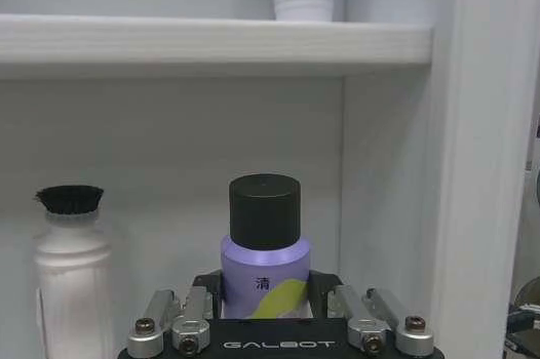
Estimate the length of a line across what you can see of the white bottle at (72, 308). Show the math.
Actual span: about 3.4 cm
Edges: (42, 310), (110, 307)
Span in pixels = sqrt((110 - 42)^2 + (310 - 307)^2) = 68 px
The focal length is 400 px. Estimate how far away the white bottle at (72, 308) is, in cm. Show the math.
Distance from the camera = focal length * actual span / span in pixels = 400 * 3.4 / 68 = 20.0 cm
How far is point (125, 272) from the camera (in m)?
0.267
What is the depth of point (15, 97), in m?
0.230
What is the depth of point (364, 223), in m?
0.261
